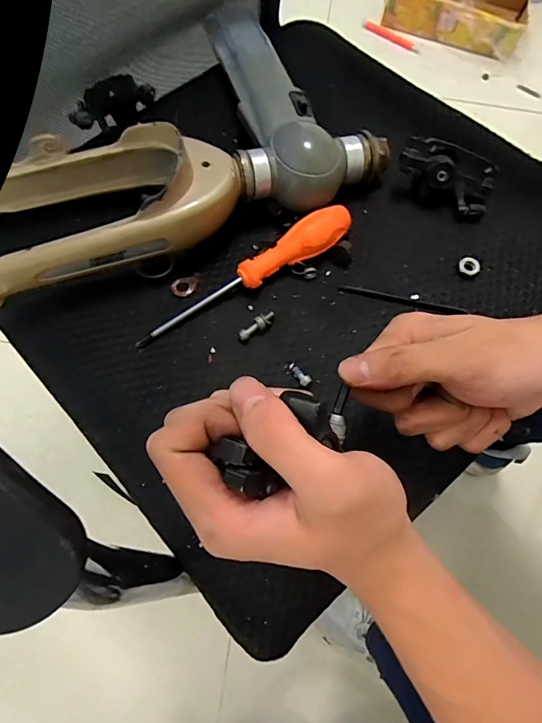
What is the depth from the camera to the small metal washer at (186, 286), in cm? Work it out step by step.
Edge pixels: (170, 286), (197, 286)
Physical size parallel to the image plane ≈ 2.2 cm
Size in pixels = 197 - 170 = 27 px
Focal length ≈ 430 px
Distance = focal length * physical size / size in pixels = 430 * 2.2 / 27 = 35.0 cm
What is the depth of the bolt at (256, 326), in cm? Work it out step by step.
Edge pixels: (238, 339), (274, 314)
Physical size parallel to the image plane ≈ 3.5 cm
Size in pixels = sqrt((274 - 238)^2 + (339 - 314)^2) = 44 px
Distance = focal length * physical size / size in pixels = 430 * 3.5 / 44 = 34.2 cm
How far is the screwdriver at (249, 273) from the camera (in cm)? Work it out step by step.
Edge pixels: (139, 341), (349, 229)
Physical size parallel to the image plane ≈ 18.9 cm
Size in pixels = sqrt((349 - 139)^2 + (341 - 229)^2) = 238 px
Distance = focal length * physical size / size in pixels = 430 * 18.9 / 238 = 34.1 cm
